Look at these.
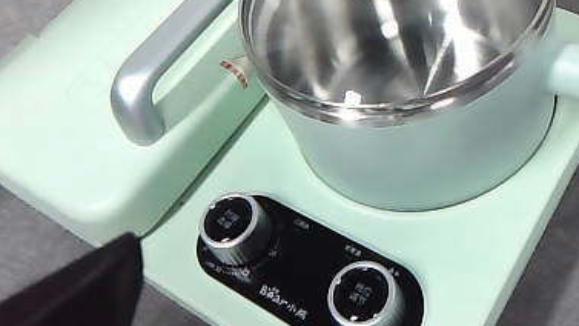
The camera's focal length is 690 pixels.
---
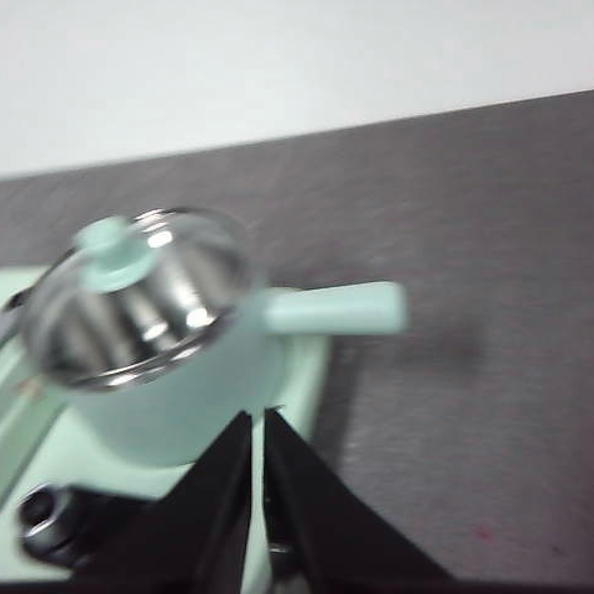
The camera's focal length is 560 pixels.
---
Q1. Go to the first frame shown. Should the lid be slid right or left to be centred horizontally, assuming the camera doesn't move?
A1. left

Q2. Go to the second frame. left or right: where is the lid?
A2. left

